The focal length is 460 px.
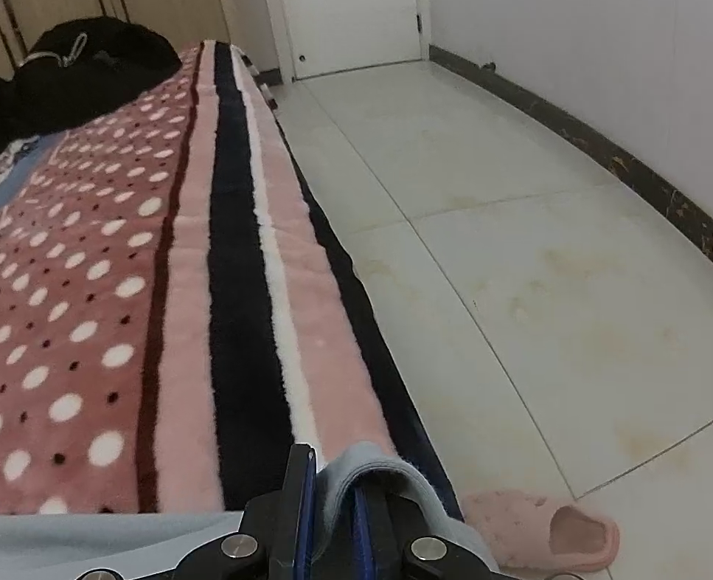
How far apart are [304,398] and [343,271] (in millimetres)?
105

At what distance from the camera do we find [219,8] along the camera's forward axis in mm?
1502

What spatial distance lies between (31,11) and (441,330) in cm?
188.7

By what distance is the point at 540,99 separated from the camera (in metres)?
1.598

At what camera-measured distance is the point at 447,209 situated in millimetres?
1225

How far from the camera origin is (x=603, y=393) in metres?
0.748

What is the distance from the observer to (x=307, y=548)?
7.6 cm

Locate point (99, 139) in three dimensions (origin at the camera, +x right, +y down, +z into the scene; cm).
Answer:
(-34.9, -22.0, 53.6)

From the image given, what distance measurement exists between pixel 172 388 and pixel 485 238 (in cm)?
101.9

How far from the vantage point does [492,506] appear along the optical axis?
572 mm

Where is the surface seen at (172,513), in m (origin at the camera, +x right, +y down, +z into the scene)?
(-0.066, 0.080, 0.140)

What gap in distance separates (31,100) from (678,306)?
1.429m

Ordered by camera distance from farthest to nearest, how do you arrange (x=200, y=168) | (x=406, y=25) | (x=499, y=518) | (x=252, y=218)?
(x=406, y=25) → (x=499, y=518) → (x=200, y=168) → (x=252, y=218)

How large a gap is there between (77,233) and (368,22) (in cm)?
239.1

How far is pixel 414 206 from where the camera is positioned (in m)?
1.252

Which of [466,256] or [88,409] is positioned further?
[466,256]

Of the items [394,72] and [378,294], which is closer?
[378,294]

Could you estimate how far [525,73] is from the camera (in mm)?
1647

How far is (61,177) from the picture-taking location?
46.3 cm

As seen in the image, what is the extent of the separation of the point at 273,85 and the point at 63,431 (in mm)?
2475

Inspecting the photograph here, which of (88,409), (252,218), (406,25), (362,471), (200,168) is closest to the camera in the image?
(362,471)

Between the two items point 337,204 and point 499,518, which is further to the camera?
point 337,204

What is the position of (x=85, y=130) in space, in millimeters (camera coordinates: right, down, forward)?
(-418, -265, 597)
